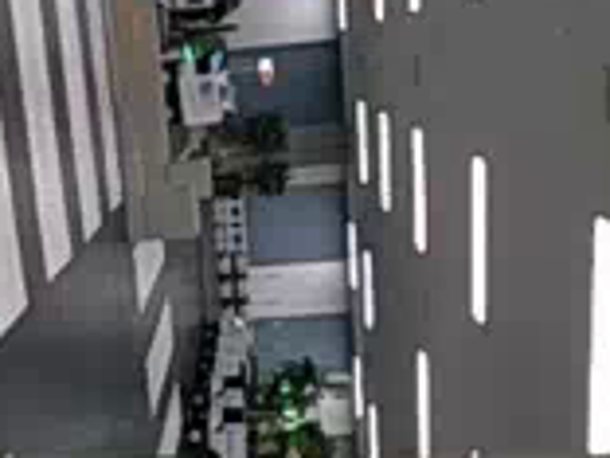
Question: How far away does the point at (x=533, y=13) sit from the point where this was shot? Tell me briefly.
Answer: Maybe 17.2 ft.

Question: depth from camera for the point at (x=428, y=252)
Tell me briefly.
Answer: Looks like 28.1 ft.

Question: Roughly how far is the point at (x=181, y=393) from the point at (x=408, y=197) in the actual scene? Tell me briefly.
Answer: About 10.5 ft.

Question: Is the distance from the camera to the point at (x=416, y=420) greater than the distance to the point at (x=127, y=107)?
Answer: yep

Question: distance camera the point at (x=408, y=197)
Answer in a sentence.
Answer: The depth is 30.8 ft.

